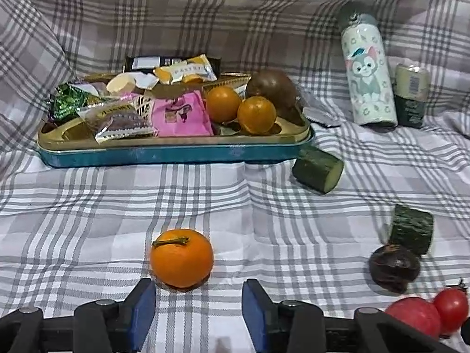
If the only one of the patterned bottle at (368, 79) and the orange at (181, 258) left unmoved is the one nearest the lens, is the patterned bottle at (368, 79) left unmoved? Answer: no
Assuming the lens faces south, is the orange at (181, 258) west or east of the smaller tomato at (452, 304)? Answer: east
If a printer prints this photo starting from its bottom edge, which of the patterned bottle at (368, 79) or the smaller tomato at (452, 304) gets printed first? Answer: the smaller tomato
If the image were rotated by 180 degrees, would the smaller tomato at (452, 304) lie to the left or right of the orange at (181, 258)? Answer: left
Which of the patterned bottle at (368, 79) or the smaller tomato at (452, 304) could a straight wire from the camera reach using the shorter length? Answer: the smaller tomato
